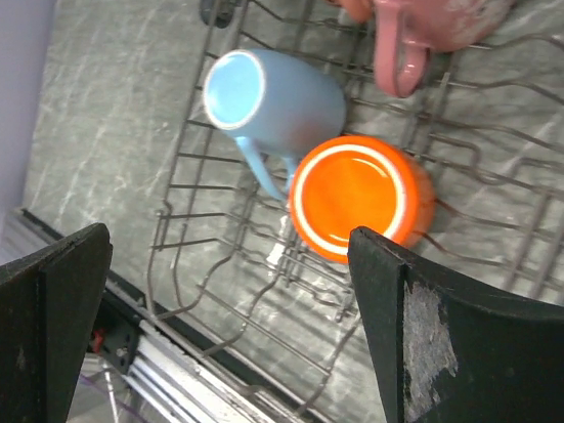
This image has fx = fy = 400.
Working rightmost-first in the camera view, which should be grasped before the other, the light blue cup @ column 269, row 100 or the large orange cup @ column 355, row 181?
the large orange cup

Looking at a see-through print of this image from the printed side, is the light blue cup @ column 269, row 100 to the right or left of the large orange cup @ column 355, row 181?
left

